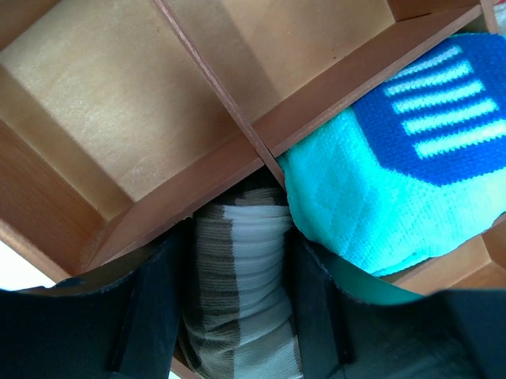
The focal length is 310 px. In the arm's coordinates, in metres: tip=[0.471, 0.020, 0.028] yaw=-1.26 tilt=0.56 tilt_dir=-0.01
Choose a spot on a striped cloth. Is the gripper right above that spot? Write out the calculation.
Striped cloth: at (239, 335)
Where the gripper would land: (239, 228)
Offset right in the picture: about -0.006 m
Offset up in the picture: about -0.024 m
Picture right, in the arm's axes = (cos(yaw), sin(yaw)) = (cos(-1.26), sin(-1.26)) = (0.306, -0.952)
Picture up, in the arm's axes = (-sin(yaw), cos(yaw)) = (0.952, 0.306)
Move = offset right * picture right + offset up * picture up = -0.006 * (0.306, -0.952) + (-0.024) * (0.952, 0.306) = (-0.025, -0.002) m
Goal = tip + move = (0.471, 0.020) + (-0.025, -0.002) = (0.446, 0.018) m
Distance to move = sqrt((-0.025)^2 + (-0.002)^2) = 0.025 m
Lined up (within 0.02 m)? 0.025 >= 0.02, so no
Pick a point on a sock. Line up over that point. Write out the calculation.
Sock: at (398, 181)
Where the gripper would land: (239, 228)
Offset right in the picture: about 0.039 m
Offset up in the picture: about 0.041 m
Picture right, in the arm's axes = (cos(yaw), sin(yaw)) = (cos(-1.26), sin(-1.26)) = (0.306, -0.952)
Picture up, in the arm's axes = (-sin(yaw), cos(yaw)) = (0.952, 0.306)
Move = offset right * picture right + offset up * picture up = 0.039 * (0.306, -0.952) + 0.041 * (0.952, 0.306) = (0.051, -0.025) m
Goal = tip + move = (0.471, 0.020) + (0.051, -0.025) = (0.522, -0.005) m
Distance to move = sqrt(0.051^2 + (-0.025)^2) = 0.057 m
Lined up already (within 0.02 m)? 0.057 >= 0.02, so no
